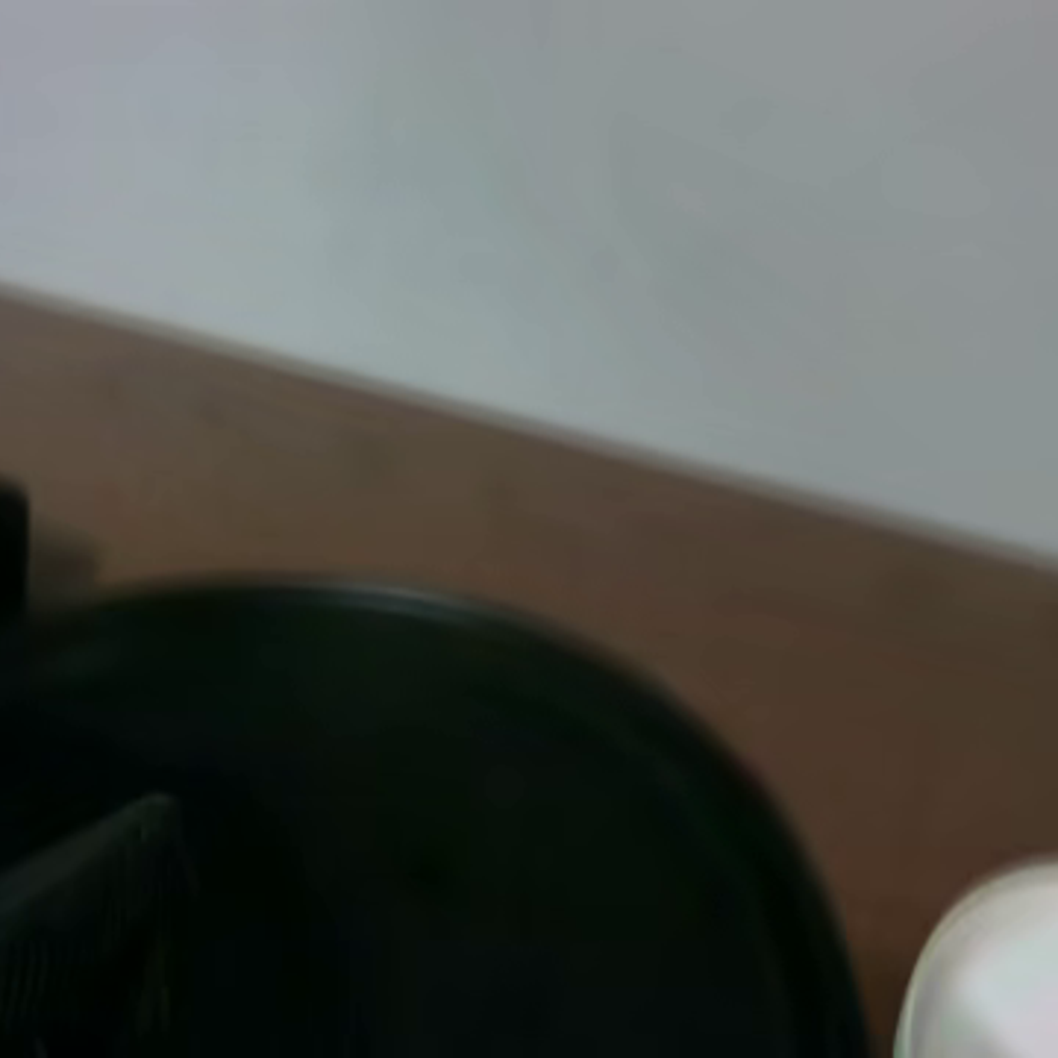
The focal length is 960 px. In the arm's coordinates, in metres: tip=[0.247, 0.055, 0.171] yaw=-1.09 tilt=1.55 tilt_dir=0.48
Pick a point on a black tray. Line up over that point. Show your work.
Black tray: at (504, 880)
Spot straight below the gripper: below the image
Offset right in the image ~ -0.028 m
Offset up in the image ~ 0.167 m
Image right, in the arm's axes = (cos(yaw), sin(yaw)) = (cos(-1.09), sin(-1.09)) = (0.462, -0.887)
Image up, in the arm's axes = (-sin(yaw), cos(yaw)) = (0.887, 0.462)
Move = offset right * image right + offset up * image up = -0.028 * (0.462, -0.887) + 0.167 * (0.887, 0.462) = (0.135, 0.102) m
Goal = tip + move = (0.247, 0.055) + (0.135, 0.102) = (0.382, 0.157) m
Length of the move = sqrt(0.135**2 + 0.102**2) = 0.169 m
Lined up to begin with (within 0.02 m)? 0.169 >= 0.02, so no
